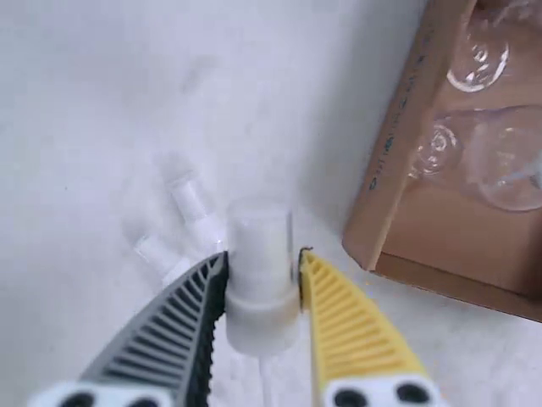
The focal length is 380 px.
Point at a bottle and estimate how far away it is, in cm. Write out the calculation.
Position in the image: (483, 154)
Edges: (475, 110), (475, 197)
Apparent span = 197 - 110 = 87 px
Real span ≈ 5.1 cm
Depth = focal length * real span / apparent span = 380 * 5.1 / 87 = 22.3 cm
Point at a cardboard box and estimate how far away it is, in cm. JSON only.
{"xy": [420, 235], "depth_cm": 23.1}
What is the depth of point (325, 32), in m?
0.206
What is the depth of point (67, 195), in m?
0.221
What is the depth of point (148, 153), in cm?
21.7
